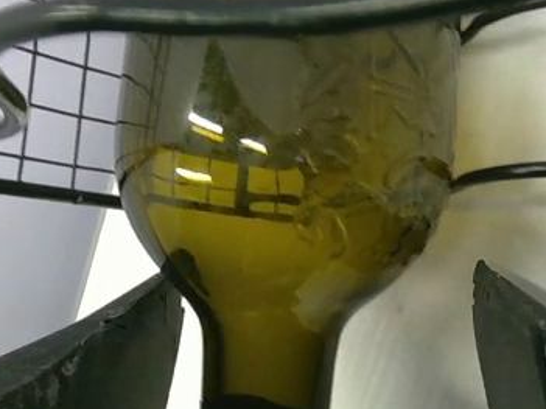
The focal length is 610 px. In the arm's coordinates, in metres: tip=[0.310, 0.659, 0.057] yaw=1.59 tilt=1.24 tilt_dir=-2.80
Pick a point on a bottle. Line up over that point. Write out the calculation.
Bottle: pixel (283, 174)
Going straight down, the gripper lands at: (327, 289)
Gap right in the image ≈ 0.026 m, ignoring height (the point only appears left of the landing spot because of the viewpoint)
Gap up in the image ≈ 0.014 m
Image right, in the arm's axes = (cos(yaw), sin(yaw)) = (cos(1.59), sin(1.59)) = (-0.019, 1.000)
Image up, in the arm's axes = (-sin(yaw), cos(yaw)) = (-1.000, -0.019)
Move = gap right × image right + gap up × image up = 0.026 × (-0.019, 1.000) + 0.014 × (-1.000, -0.019) = (-0.014, 0.026) m
Target = tip + move = (0.310, 0.659) + (-0.014, 0.026) = (0.296, 0.685) m
Length of the move = √((-0.014)² + 0.026²) = 0.030 m
Lined up to begin with (within 0.02 m)? 0.030 ≥ 0.02, so no
